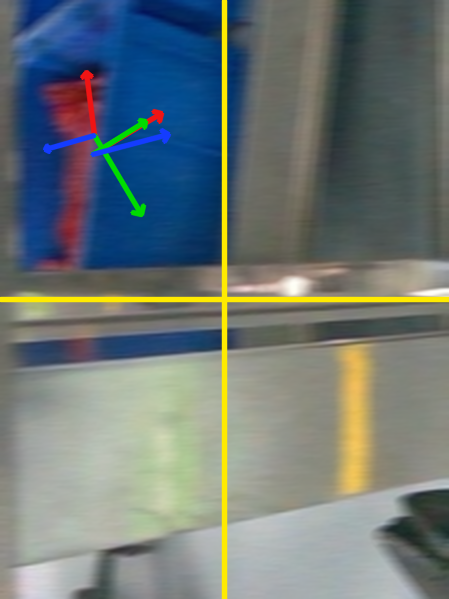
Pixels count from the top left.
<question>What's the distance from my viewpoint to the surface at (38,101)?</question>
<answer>1122 mm</answer>
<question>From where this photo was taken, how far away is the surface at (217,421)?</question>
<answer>175 mm</answer>
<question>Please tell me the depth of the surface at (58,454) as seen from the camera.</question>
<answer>162 mm</answer>
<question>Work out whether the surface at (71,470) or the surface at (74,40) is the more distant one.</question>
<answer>the surface at (74,40)</answer>
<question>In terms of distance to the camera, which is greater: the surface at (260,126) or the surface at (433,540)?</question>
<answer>the surface at (260,126)</answer>
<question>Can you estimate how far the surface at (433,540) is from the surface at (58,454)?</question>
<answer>91 mm</answer>
